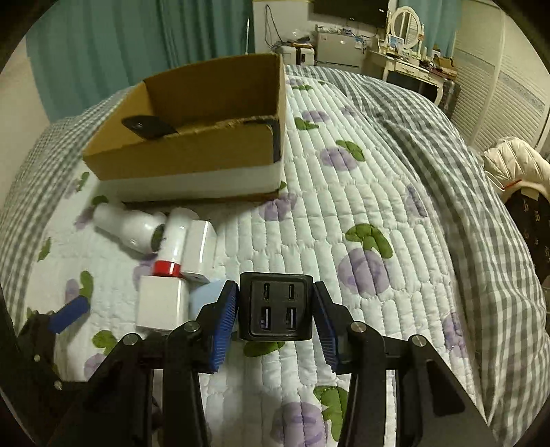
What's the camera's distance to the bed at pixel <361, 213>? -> 7.9 in.
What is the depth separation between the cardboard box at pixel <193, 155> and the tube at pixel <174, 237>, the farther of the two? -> 1.1 in.
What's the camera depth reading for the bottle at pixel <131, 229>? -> 7.2 in.
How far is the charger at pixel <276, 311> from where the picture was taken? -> 4.1 in.
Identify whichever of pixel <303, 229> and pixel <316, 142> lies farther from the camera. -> Pixel <316, 142>.
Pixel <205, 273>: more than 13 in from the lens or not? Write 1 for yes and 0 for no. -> 0
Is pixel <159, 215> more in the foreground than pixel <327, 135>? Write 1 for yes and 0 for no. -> 1
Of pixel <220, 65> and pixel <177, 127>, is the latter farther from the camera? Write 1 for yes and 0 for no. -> 1
